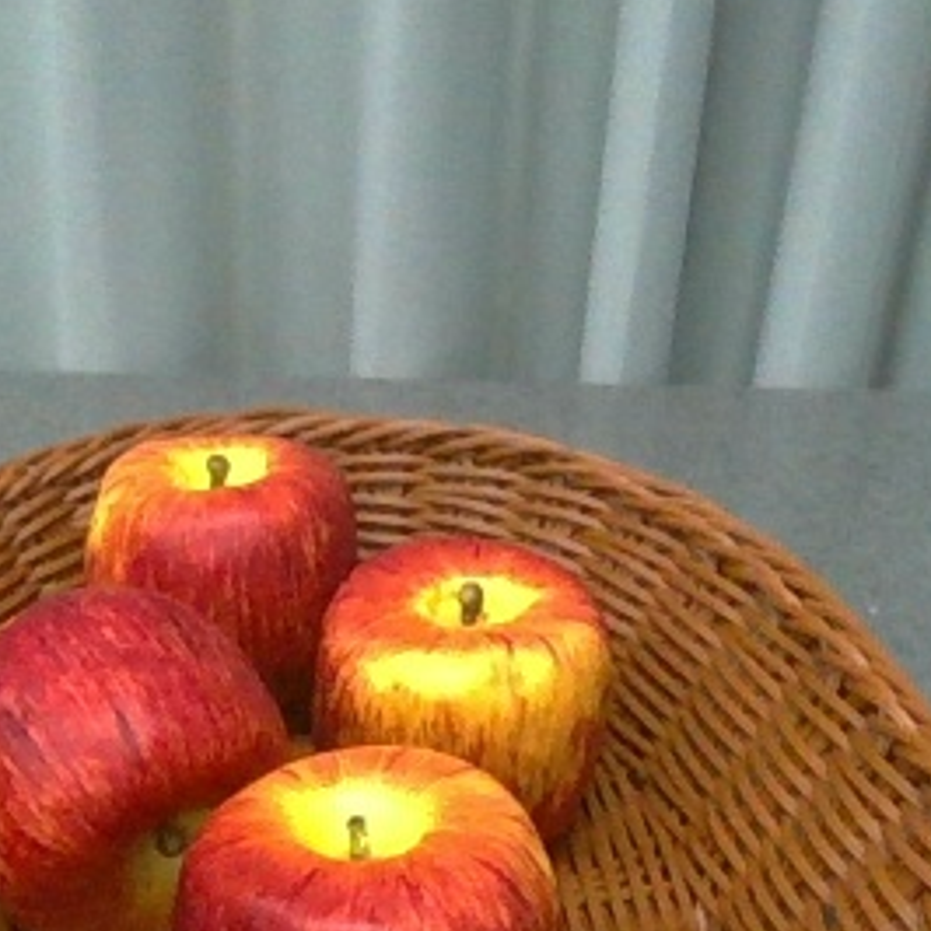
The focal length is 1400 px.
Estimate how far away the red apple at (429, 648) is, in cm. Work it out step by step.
Physical size ≈ 6.3 cm
Edges: (330, 606), (601, 721)
Size in the image = √((601 − 330)² + (721 − 606)²) = 294 px
Distance from the camera = focal length × physical size / size in the image = 1400 × 6.3 / 294 = 30.0 cm
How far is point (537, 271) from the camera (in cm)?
63.8
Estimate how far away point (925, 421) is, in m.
0.60
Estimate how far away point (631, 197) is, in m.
0.60
